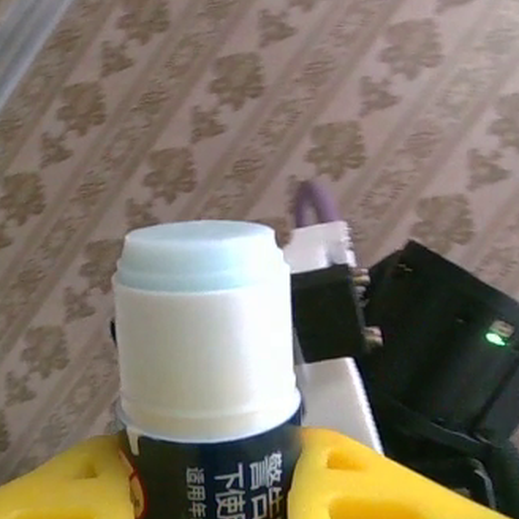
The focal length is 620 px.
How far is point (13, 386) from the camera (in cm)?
77.9
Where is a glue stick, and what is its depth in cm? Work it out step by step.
Location: (211, 399)
Endpoints: (123, 426), (297, 421)
Size in pixels = √((297 - 123)² + (426 - 421)²) = 174 px
Physical size ≈ 2.2 cm
Depth = focal length × physical size / size in pixels = 620 × 2.2 / 174 = 7.8 cm
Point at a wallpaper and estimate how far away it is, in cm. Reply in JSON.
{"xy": [453, 43], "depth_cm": 66.6}
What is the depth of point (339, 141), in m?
0.693
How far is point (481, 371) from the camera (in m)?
0.213
